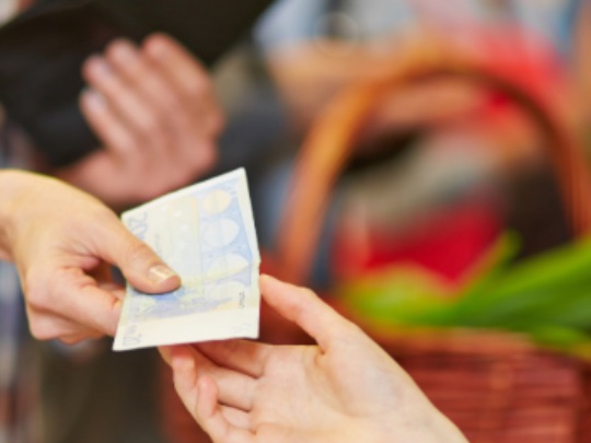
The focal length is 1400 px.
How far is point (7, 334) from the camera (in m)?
1.262
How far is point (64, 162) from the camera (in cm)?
124.4
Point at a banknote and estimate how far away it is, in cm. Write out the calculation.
Pixel: (200, 265)
Edges: (172, 344), (227, 173)
Span in the image = sqrt((227 - 172)^2 + (344 - 173)^2) = 180 px
True span: about 12.0 cm
Depth = focal length * true span / span in the image = 1400 * 12.0 / 180 = 93.3 cm
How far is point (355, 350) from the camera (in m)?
0.910
